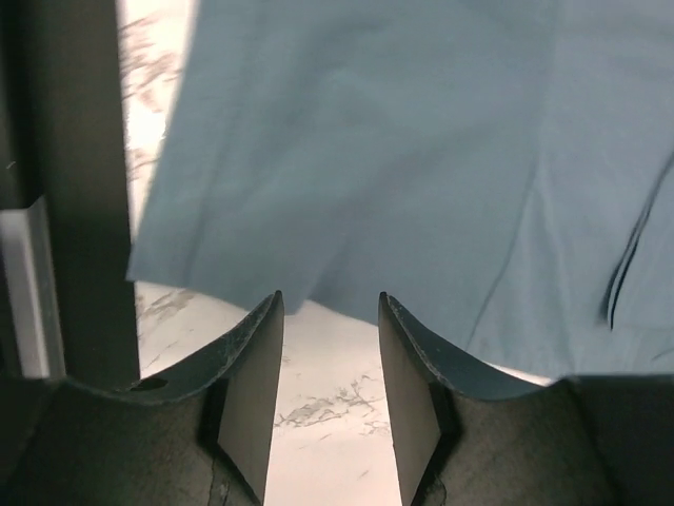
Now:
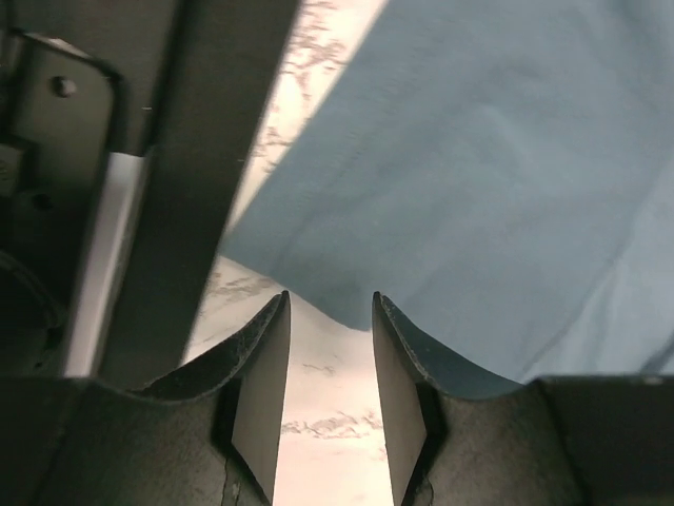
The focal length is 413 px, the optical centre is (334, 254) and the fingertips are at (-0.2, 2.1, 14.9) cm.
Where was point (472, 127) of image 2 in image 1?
[328, 93]
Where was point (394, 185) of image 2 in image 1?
[272, 171]
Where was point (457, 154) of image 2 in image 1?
[323, 123]
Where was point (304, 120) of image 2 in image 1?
[163, 135]
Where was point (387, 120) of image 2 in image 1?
[240, 112]
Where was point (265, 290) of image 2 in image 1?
[192, 301]
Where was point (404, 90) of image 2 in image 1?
[247, 78]
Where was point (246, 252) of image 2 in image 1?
[155, 270]
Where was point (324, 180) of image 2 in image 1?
[203, 185]
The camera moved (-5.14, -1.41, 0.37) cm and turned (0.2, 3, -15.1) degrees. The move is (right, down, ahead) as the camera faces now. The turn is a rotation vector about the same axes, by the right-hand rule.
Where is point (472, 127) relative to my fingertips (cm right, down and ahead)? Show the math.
Match in image 1: (328, 93)
Lens distortion: small
With the camera's turn undone = (328, 93) rotated by (-0.2, -3, 15.1) degrees = (349, 96)
Disparity in x = 349 - 472 = -123 px
Pixels from centre = 349 - 334 = 15 px
Depth = (focal length × move right - pixels from centre × move ahead) / disparity = (413 × (-5.14) - 15 × 0.37) / (-123) = (-2122.82 - 5.55) / (-123) = -2128.37 / (-123) = 17.3 cm
Right of the camera = (x - centre x) × depth / focal length = (472 - 334) × 17.3 / 413 = 5.8 cm
Down from the camera = (y - centre y) × depth / focal length = (127 - 254) × 17.3 / 413 = -5.3 cm
From the fingertips = (right, down, depth) - fingertips = (5.8, -5.3, 17.3) - (-0.2, 2.1, 14.9) = (6.0, -7.4, 2.4) cm
Between the fingers? no
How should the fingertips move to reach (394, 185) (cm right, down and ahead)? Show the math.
Match in image 1: (272, 171)
Lens distortion: small
With the camera's turn undone = (272, 171) rotated by (-0.2, -3, 15.1) degrees = (274, 156)
Disparity in x = 274 - 394 = -120 px
Pixels from centre = 274 - 334 = -60 px
Depth = (focal length × move right - pixels from centre × move ahead) / disparity = (413 × (-5.14) - (-60) × 0.37) / (-120) = (-2122.82 - (-22.2)) / (-120) = -2100.62 / (-120) = 17.5 cm
Right of the camera = (x - centre x) × depth / focal length = (394 - 334) × 17.5 / 413 = 2.5 cm
Down from the camera = (y - centre y) × depth / focal length = (185 - 254) × 17.5 / 413 = -2.9 cm
From the fingertips = (right, down, depth) - fingertips = (2.5, -2.9, 17.5) - (-0.2, 2.1, 14.9) = (2.7, -5.0, 2.6) cm
Between the fingers? no
